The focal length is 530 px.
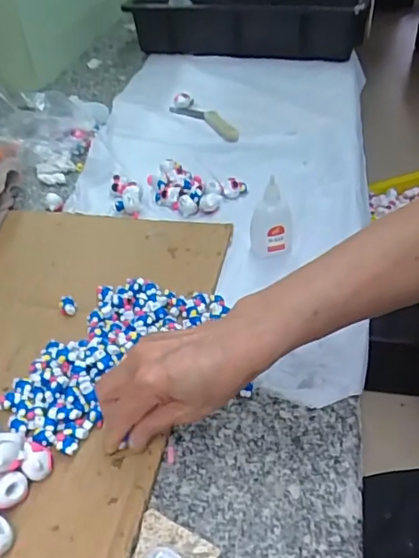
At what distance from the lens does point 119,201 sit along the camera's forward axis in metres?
0.657

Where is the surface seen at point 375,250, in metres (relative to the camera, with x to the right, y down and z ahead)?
(0.116, -0.020, 0.374)

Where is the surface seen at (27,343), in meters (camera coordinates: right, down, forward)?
(-0.172, 0.061, 0.496)

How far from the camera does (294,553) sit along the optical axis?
347mm

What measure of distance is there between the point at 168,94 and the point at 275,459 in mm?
721

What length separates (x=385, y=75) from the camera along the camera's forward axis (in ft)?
8.087

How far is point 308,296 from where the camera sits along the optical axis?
372 mm

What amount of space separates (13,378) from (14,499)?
0.404ft

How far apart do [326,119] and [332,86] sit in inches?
5.19

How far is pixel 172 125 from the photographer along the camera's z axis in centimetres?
84.1

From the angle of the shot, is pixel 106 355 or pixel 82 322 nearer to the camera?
pixel 106 355

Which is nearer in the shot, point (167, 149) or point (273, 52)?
point (167, 149)

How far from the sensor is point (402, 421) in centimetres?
126.9

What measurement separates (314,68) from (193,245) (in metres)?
0.547

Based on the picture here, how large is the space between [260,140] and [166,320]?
37.1 centimetres

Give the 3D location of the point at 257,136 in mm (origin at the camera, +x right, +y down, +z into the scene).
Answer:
(68, -203, 765)

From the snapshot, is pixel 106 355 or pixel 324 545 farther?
pixel 106 355

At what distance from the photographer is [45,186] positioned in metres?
0.723

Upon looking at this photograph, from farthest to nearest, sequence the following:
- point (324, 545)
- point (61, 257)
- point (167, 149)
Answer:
point (167, 149) → point (61, 257) → point (324, 545)

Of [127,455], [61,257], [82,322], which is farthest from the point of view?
[61,257]

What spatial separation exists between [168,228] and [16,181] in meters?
0.253

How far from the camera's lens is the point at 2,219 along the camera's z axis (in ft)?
2.109

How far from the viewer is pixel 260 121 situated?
31.16 inches
